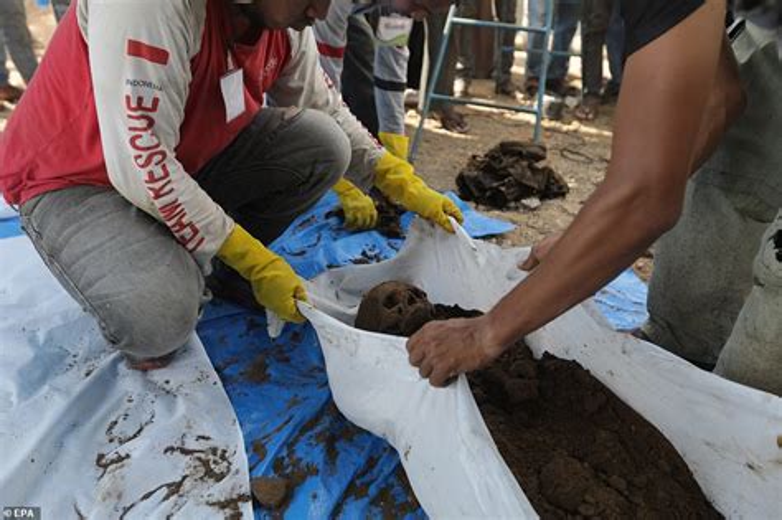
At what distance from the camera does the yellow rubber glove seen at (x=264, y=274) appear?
2.1 m.

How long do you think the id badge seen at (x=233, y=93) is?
0.1 m.

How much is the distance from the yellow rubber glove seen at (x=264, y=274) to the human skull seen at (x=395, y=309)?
0.3 m.

